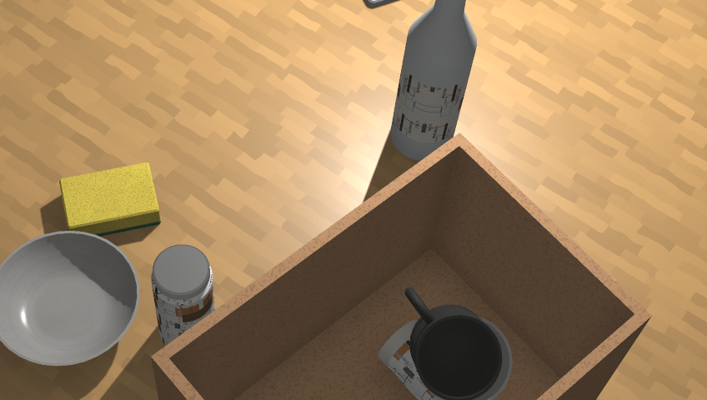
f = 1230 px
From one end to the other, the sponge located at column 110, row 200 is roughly 0.10 meters.
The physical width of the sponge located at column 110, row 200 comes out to 0.07 meters.
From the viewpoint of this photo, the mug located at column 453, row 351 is 1.25 meters away.
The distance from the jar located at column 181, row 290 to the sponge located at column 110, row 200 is 0.22 meters.
